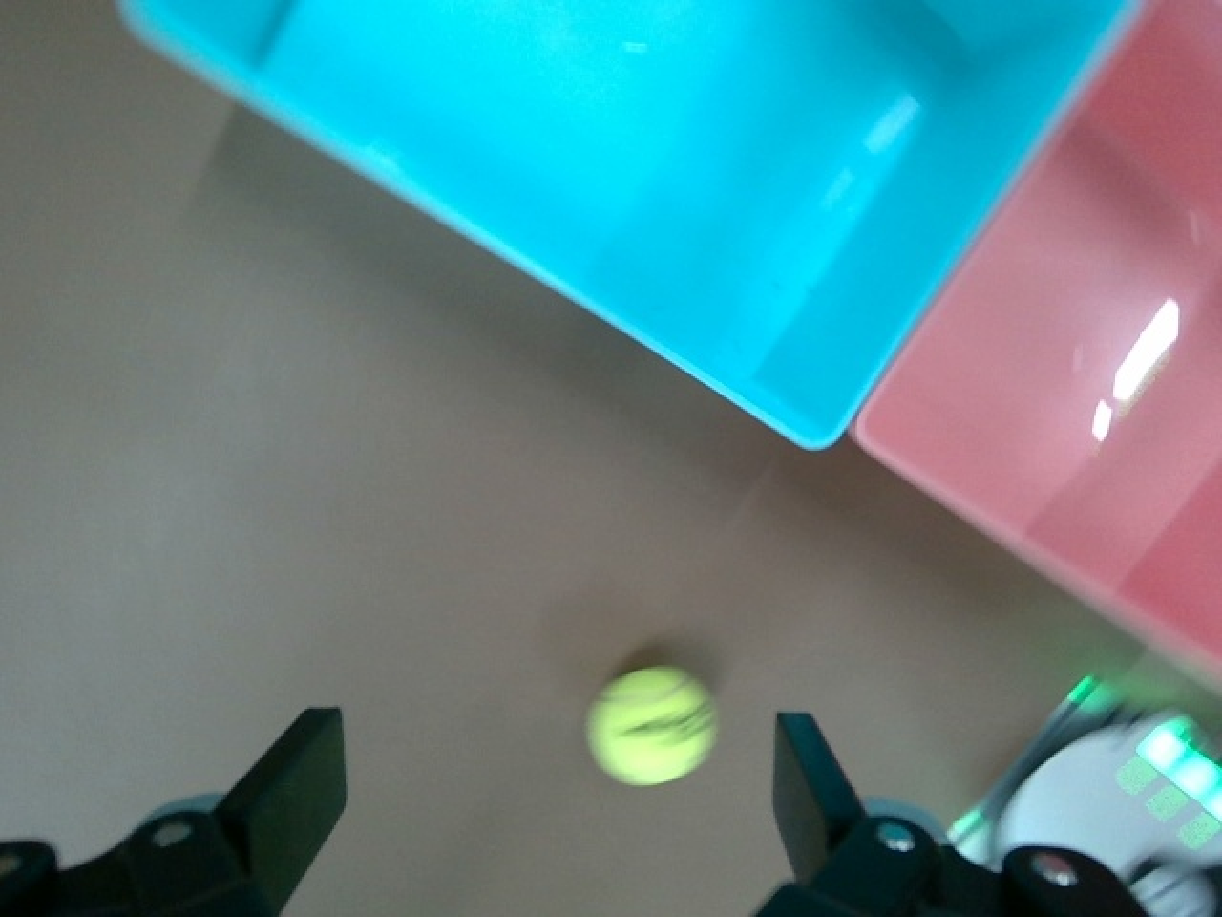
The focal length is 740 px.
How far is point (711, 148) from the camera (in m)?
0.394
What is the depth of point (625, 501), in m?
0.444
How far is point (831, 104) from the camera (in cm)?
39.8
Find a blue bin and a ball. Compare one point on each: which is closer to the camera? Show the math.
Blue bin: at (631, 172), depth ≈ 39.1 cm
Ball: at (653, 726), depth ≈ 44.3 cm
Comparison: 39.1 < 44.3
Closer to the camera: blue bin
